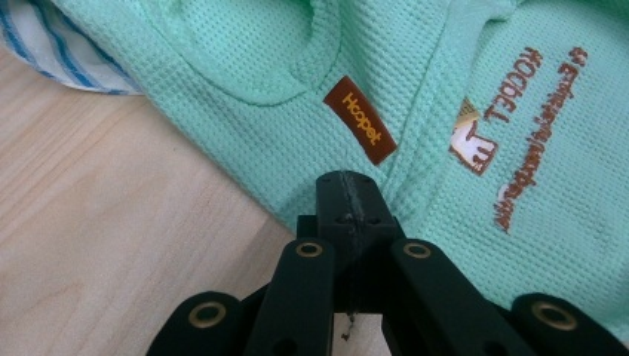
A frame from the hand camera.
longest extent of the brown sewn label seen at <346, 100> ... 0.034 metres
the brown sewn label seen at <346, 100> grip opening ... 0.011 metres
the green cloth seen at <236, 64> depth from viewpoint ... 0.128 metres
